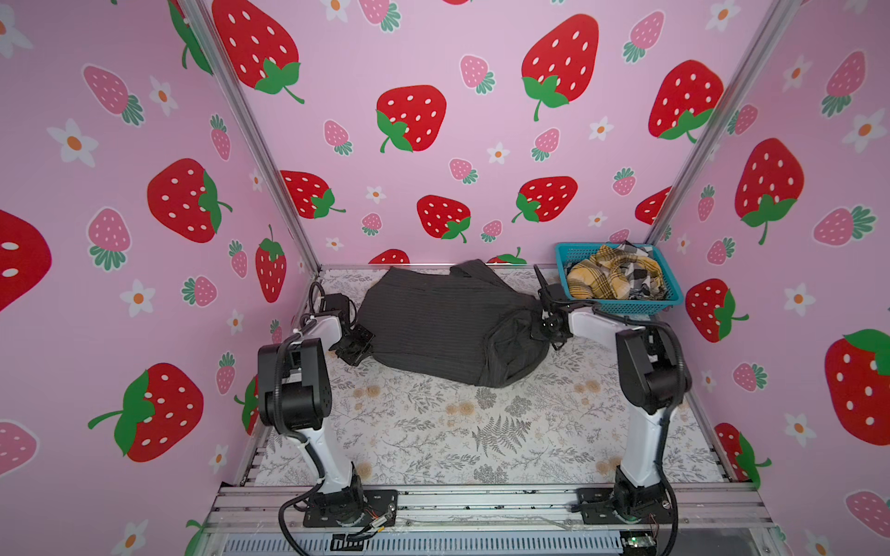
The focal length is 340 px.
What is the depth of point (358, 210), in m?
1.099
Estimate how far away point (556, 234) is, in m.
1.167
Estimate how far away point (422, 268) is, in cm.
123.1
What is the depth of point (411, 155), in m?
0.951
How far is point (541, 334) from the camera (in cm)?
94.6
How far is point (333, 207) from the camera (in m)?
1.078
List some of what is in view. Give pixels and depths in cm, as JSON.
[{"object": "yellow plaid shirt", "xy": [603, 275], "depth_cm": 107.1}]
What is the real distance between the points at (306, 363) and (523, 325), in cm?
64.2
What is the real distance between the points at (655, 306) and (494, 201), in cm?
59.3
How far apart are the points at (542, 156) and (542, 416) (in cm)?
71.8
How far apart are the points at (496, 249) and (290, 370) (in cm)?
82.0
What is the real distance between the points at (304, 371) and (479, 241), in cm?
80.3
